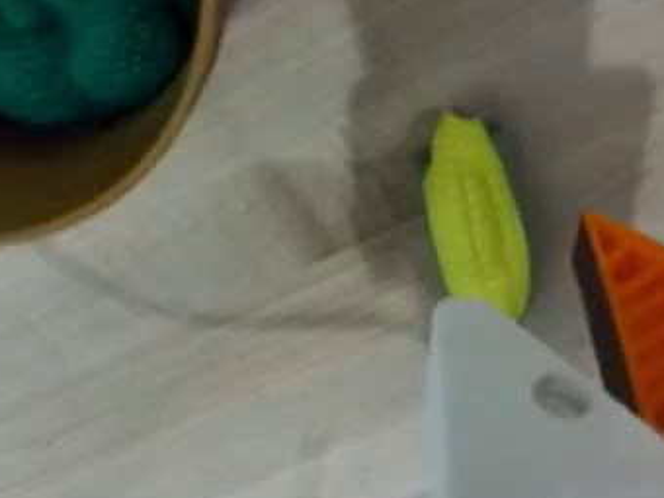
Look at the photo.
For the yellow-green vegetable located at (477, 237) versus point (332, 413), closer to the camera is the yellow-green vegetable located at (477, 237).
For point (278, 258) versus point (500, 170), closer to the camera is point (500, 170).
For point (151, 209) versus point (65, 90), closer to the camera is point (65, 90).
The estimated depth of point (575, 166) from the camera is 26.6 cm.
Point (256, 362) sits 30.2 cm from the camera.
